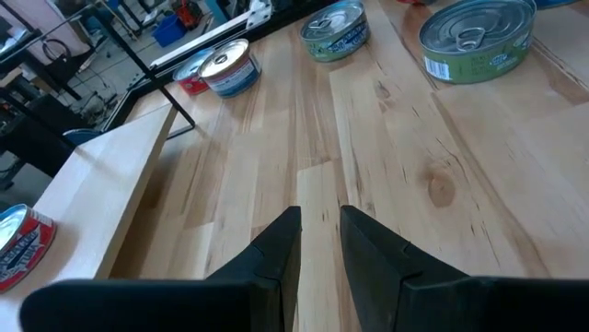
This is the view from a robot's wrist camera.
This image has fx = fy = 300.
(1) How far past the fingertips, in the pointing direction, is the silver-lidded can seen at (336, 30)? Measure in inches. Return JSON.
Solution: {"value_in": 11.5}
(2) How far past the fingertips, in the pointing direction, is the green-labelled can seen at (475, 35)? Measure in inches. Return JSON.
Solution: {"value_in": 6.7}
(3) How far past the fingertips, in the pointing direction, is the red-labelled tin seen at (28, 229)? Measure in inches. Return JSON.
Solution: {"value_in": 6.1}
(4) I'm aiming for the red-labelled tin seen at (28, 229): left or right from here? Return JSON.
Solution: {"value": "left"}
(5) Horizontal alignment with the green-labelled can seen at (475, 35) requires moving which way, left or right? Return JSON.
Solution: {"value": "right"}
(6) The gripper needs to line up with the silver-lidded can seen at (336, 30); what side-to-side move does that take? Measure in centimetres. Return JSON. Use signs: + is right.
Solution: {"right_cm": 3.6}
